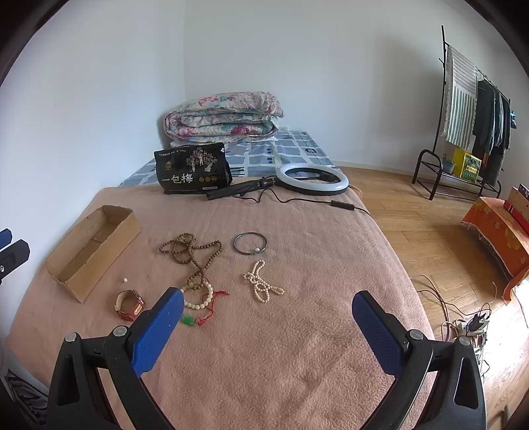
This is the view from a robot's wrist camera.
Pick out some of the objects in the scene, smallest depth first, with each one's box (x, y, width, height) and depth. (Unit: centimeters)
1. red wristwatch: [115, 289, 29, 33], 26.0 cm
2. pearl necklace: [243, 260, 42, 43], 34.6 cm
3. brown wooden bead necklace: [159, 232, 64, 58], 41.6 cm
4. black snack bag: [154, 143, 78, 51], 56.1 cm
5. white ring light: [276, 163, 73, 32], 57.9 cm
6. folded floral quilt: [164, 92, 119, 51], 107.3 cm

